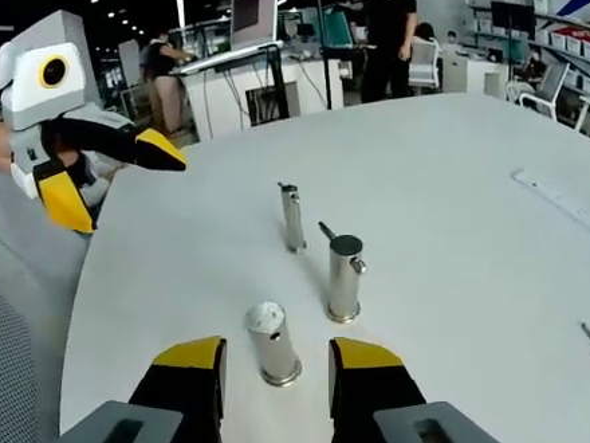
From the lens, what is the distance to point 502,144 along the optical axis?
16.61 inches

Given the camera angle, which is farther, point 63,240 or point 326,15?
point 326,15

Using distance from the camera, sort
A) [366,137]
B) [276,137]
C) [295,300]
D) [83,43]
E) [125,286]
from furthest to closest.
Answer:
1. [83,43]
2. [276,137]
3. [366,137]
4. [125,286]
5. [295,300]

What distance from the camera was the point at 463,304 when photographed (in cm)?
18.6

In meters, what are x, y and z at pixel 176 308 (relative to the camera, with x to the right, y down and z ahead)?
(-0.096, 0.073, 0.213)

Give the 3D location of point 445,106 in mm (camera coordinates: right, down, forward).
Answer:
(407, -295, 633)

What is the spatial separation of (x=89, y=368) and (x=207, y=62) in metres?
0.615

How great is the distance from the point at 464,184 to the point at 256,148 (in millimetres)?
343

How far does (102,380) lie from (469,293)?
0.292 meters

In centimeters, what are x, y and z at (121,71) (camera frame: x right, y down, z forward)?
(-301.2, -267.2, 383.4)

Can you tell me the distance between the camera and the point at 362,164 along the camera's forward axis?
1.285 ft

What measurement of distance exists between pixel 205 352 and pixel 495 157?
0.487 metres

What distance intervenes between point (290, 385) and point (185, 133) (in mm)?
3668

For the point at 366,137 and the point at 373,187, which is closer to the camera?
the point at 373,187

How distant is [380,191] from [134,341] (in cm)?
29.8

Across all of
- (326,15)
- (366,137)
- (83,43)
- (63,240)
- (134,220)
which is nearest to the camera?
(63,240)

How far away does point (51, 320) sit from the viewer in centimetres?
20.7

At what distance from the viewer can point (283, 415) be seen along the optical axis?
0.458 ft

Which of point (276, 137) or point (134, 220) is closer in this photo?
point (134, 220)

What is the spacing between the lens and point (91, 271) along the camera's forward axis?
0.254m

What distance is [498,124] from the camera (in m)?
0.517

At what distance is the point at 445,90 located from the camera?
2.873m

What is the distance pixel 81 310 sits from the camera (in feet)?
0.683
